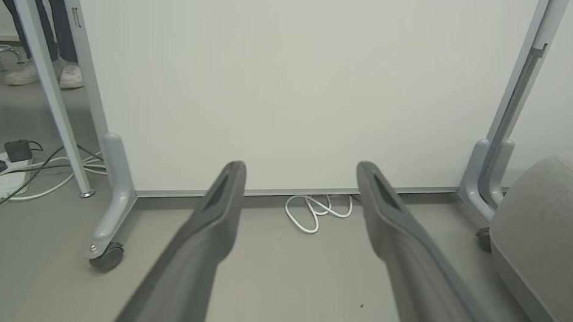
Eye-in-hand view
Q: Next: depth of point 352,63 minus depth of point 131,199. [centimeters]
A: around -13.1 cm
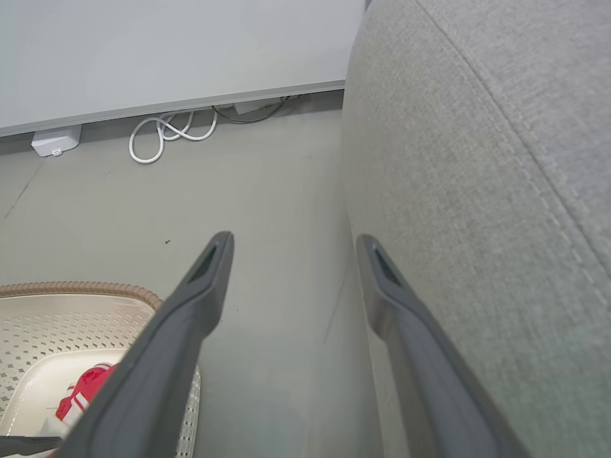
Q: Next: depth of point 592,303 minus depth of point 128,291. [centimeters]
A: around -20.2 cm
